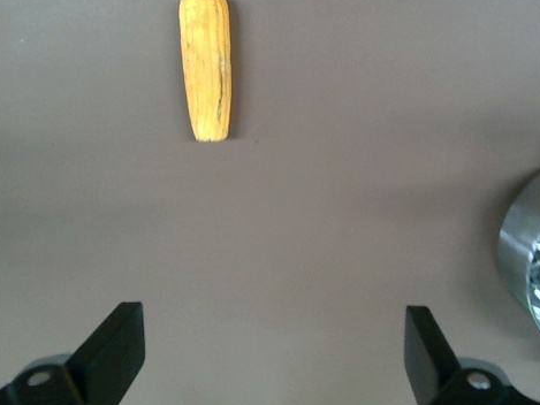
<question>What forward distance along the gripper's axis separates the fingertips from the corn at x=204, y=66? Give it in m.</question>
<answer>about 0.304 m</answer>
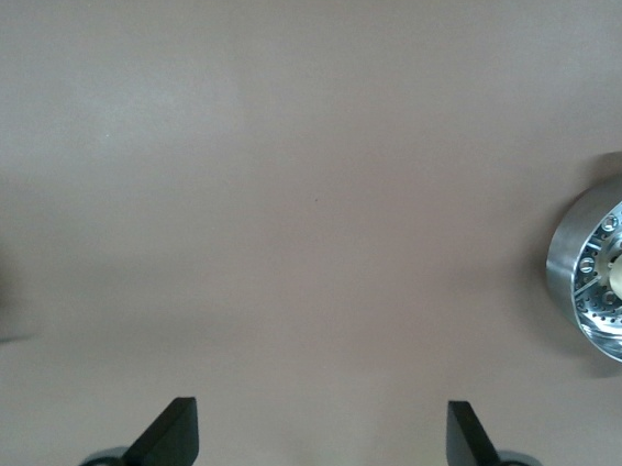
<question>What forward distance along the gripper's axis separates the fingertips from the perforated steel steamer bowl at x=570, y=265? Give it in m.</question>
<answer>about 0.336 m</answer>
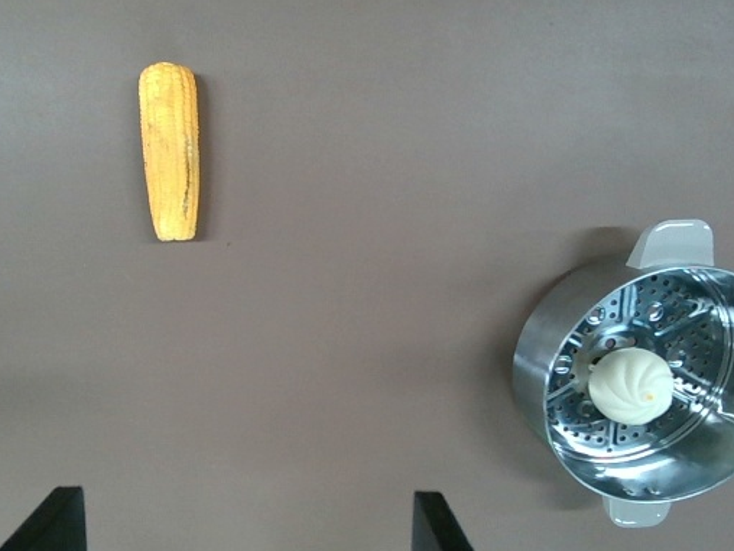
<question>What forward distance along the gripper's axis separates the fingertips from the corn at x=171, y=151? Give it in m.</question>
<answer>about 0.345 m</answer>
